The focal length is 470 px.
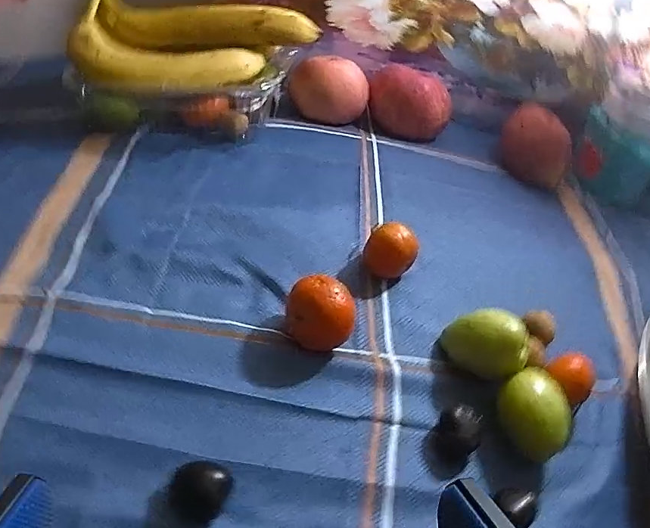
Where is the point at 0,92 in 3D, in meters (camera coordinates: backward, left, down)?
(-0.421, 0.361, -0.221)

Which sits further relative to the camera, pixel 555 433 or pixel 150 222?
pixel 150 222

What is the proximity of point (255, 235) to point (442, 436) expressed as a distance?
17.2cm

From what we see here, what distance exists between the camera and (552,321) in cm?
28.1

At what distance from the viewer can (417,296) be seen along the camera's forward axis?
0.298m

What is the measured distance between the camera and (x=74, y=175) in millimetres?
325

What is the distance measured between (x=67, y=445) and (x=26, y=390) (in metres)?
0.042

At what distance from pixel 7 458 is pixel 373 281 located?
9.39 inches

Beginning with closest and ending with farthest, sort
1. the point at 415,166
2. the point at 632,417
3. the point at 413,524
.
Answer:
1. the point at 413,524
2. the point at 632,417
3. the point at 415,166

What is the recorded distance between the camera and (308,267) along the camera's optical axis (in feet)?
0.973

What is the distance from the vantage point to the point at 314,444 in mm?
217

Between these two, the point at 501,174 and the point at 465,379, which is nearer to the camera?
the point at 465,379

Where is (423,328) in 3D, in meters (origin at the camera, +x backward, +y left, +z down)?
(-0.281, -0.061, 0.038)

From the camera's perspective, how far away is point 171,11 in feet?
1.157

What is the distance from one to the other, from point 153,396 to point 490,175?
35.6 centimetres

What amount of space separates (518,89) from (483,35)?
0.237ft

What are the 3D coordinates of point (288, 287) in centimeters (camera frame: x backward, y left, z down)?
(-28.2, 2.2, 1.4)

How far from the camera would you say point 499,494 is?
8.13 inches

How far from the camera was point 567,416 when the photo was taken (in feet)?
0.729

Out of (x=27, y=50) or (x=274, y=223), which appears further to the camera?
(x=27, y=50)

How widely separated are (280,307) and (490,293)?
0.491ft

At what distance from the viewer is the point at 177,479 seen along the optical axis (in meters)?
0.178

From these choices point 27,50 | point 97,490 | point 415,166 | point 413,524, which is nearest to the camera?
point 97,490
